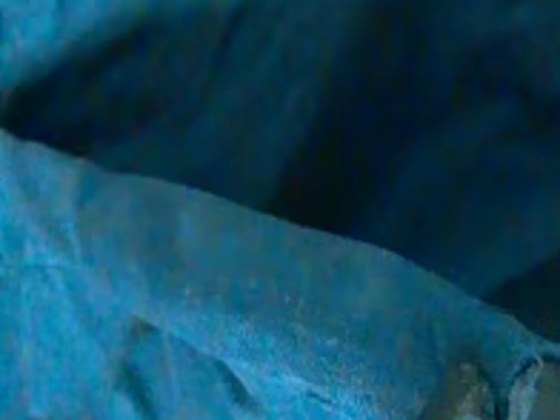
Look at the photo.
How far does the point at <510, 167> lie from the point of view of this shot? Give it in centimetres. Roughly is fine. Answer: 33 cm
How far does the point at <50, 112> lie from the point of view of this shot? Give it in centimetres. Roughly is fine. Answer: 42 cm
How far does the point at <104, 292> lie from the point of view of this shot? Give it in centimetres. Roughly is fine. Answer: 37 cm
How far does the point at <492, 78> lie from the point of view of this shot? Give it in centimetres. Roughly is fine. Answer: 33 cm
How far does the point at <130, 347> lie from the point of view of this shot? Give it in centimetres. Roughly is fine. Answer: 38 cm
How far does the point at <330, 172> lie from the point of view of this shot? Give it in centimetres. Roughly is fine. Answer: 36 cm
